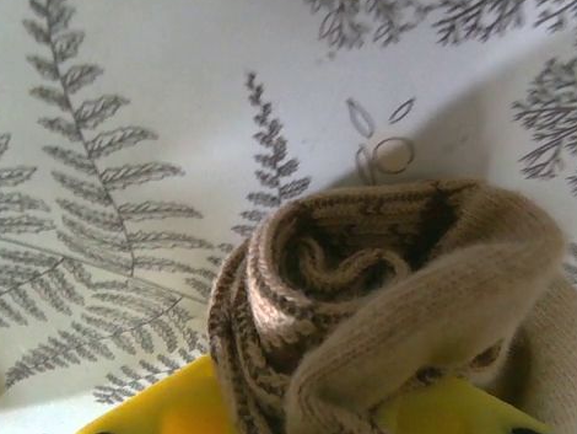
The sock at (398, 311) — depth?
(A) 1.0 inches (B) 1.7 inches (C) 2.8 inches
(C)

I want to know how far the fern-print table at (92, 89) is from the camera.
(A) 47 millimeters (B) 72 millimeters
(B)

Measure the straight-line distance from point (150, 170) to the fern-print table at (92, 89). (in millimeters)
16 millimeters

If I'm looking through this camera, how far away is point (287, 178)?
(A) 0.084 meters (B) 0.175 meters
(A)

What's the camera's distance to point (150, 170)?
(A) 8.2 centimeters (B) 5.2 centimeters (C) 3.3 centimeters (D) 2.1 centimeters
(A)

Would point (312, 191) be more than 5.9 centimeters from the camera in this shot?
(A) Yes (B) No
(A)

